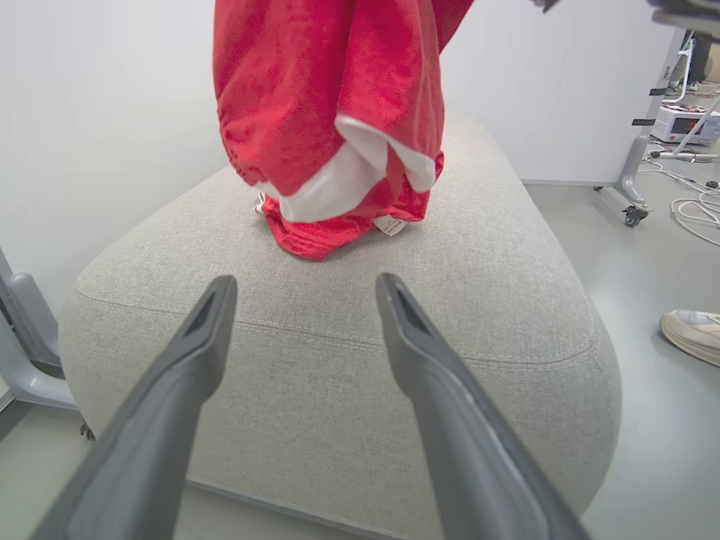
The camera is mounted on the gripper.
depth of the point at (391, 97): 15.0 centimetres
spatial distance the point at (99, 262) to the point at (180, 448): 40.8 centimetres
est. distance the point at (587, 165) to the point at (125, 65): 138.7 centimetres
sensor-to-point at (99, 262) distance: 37.8 centimetres
